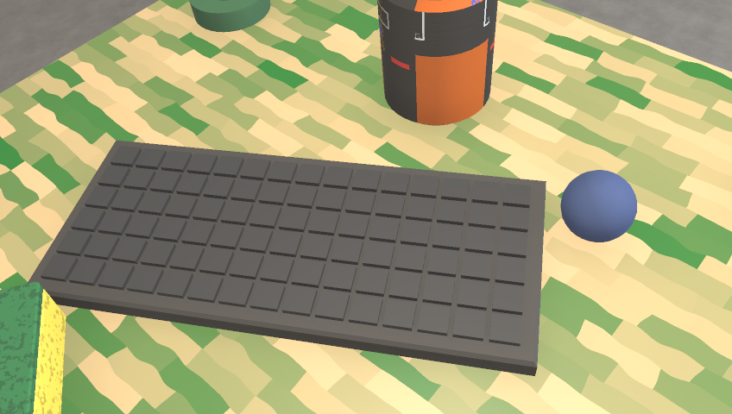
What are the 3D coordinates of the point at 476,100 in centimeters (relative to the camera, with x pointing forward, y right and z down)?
(46.7, 7.7, -7.5)

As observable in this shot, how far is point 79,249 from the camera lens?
0.411m

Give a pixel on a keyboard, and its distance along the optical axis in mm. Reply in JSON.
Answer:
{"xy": [310, 252], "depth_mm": 395}

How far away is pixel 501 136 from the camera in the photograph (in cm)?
46.8

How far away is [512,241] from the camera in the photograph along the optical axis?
389mm

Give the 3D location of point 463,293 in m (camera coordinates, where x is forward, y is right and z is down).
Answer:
(0.369, 0.054, 0.048)

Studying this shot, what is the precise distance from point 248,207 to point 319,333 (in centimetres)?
10.2

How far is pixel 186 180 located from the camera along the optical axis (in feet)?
1.448

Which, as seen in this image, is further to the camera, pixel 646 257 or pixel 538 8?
pixel 538 8

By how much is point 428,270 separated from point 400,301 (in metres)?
0.026

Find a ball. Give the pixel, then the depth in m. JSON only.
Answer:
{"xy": [598, 206], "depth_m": 0.374}

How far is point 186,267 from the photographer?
0.395 m

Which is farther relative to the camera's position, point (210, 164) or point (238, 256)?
point (210, 164)

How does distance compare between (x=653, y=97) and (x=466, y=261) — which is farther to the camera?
(x=653, y=97)

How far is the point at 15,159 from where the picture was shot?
19.42 inches

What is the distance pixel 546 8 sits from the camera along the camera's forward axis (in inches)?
22.12

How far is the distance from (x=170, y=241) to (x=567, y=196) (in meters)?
0.241

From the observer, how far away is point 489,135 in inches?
18.50

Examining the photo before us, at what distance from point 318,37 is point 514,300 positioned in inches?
11.87
